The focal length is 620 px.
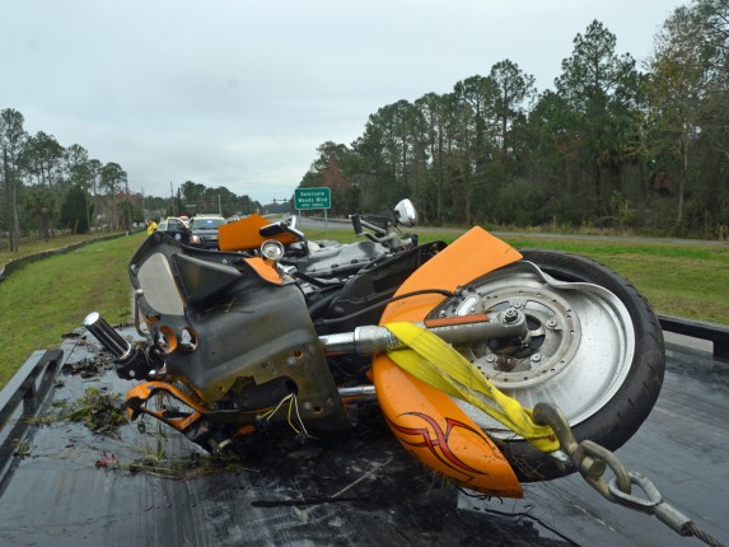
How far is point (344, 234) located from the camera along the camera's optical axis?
33.0 meters

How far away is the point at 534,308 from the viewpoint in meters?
2.81

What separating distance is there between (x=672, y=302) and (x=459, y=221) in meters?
42.2

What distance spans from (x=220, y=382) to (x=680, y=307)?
9.47 meters

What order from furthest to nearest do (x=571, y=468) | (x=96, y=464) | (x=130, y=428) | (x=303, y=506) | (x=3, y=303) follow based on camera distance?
(x=3, y=303)
(x=130, y=428)
(x=96, y=464)
(x=303, y=506)
(x=571, y=468)

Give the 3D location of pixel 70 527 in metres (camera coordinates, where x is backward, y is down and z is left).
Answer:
(-2.44, 1.00, 1.16)

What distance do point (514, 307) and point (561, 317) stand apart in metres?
0.23

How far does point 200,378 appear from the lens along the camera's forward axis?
9.03ft

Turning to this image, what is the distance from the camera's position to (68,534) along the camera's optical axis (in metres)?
2.38

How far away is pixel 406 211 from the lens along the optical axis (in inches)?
159

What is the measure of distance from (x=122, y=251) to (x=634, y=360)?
35.5m

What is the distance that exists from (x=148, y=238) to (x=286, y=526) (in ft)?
4.86

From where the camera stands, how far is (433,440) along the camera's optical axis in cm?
230

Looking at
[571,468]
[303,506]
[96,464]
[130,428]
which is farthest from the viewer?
[130,428]

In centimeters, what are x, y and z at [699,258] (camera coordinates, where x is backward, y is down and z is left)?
(-1824, -43, -981)

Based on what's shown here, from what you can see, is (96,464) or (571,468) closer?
(571,468)

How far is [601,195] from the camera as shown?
143 ft

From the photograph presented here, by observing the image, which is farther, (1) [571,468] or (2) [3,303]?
(2) [3,303]

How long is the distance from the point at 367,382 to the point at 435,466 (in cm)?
76

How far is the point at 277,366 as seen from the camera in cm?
267

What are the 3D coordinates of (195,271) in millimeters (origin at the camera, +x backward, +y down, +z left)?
(-2896, -9, 791)

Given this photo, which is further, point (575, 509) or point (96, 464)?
point (96, 464)

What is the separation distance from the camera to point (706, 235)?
30.3 metres
